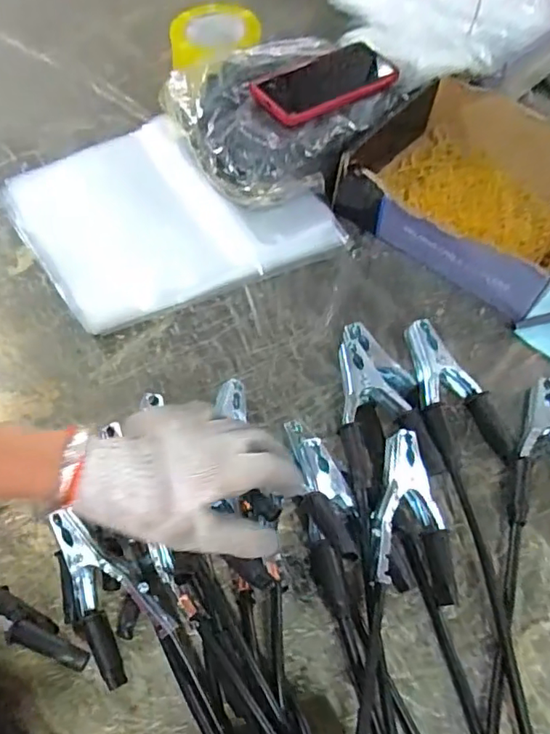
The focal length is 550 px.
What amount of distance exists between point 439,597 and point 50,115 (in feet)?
2.48

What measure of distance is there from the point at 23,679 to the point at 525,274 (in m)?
0.59

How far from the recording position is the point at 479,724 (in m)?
0.41

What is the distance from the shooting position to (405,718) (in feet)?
1.35

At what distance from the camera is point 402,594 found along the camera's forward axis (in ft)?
1.51

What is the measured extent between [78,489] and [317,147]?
0.50m

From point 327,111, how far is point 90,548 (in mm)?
533

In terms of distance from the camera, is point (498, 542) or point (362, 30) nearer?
point (498, 542)

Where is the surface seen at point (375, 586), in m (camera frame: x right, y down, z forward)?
(0.077, 0.173, 0.422)

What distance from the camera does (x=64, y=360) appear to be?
0.57 m

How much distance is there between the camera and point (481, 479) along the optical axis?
0.52 metres

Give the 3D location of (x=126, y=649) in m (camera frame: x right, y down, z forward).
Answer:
(-0.123, 0.234, 0.414)

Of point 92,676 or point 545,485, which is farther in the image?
point 545,485

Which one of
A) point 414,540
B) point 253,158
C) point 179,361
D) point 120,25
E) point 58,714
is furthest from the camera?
point 120,25

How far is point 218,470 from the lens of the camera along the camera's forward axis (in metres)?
0.33

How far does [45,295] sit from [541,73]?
66.1 cm

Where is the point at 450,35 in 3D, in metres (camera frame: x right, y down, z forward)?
(0.204, -0.386, 0.786)

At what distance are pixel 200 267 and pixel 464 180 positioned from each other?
0.32 meters

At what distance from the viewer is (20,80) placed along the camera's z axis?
820 mm

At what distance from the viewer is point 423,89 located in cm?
71.4

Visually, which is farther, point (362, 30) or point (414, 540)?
point (362, 30)

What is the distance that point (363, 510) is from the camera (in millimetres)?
467

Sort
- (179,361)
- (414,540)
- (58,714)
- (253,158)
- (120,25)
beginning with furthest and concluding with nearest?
(120,25) > (253,158) > (179,361) > (414,540) > (58,714)
